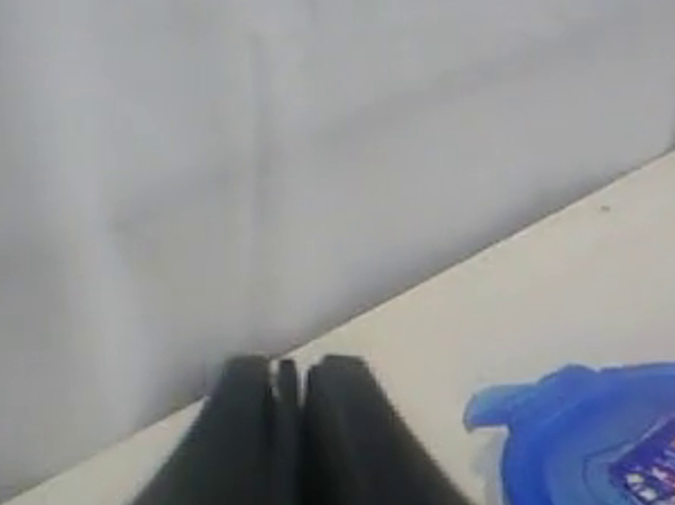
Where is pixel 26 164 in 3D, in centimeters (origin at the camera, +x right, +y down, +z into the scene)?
(-13.7, -3.9, 48.7)

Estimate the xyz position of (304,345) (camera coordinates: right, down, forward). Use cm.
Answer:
(-1.9, 5.3, 64.4)

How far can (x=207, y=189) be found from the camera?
0.57 meters

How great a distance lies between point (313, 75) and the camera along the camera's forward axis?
60.0 centimetres

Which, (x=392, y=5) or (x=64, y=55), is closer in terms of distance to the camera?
(x=64, y=55)

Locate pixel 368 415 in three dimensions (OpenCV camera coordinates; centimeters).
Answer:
(0.3, 1.5, 10.1)

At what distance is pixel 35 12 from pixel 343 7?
0.19 m

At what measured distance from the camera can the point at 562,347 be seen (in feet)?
2.09

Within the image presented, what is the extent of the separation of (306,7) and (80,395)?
230 mm

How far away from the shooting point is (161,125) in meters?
0.53

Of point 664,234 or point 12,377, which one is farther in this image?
point 664,234

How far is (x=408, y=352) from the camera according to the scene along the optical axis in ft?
2.08

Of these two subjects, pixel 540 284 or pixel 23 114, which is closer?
pixel 23 114

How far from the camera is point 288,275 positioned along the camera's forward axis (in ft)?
2.10

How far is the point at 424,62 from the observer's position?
66.7cm

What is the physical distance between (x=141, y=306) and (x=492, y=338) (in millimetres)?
206

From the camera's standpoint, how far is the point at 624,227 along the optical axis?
774 millimetres

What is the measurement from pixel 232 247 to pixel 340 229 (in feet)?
0.29

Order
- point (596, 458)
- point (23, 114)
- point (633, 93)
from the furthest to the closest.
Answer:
1. point (633, 93)
2. point (23, 114)
3. point (596, 458)

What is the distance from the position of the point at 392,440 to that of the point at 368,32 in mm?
543

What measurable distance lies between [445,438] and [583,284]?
0.19 m

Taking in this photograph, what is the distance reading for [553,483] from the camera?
0.23m

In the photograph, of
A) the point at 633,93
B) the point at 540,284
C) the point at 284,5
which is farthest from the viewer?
the point at 633,93
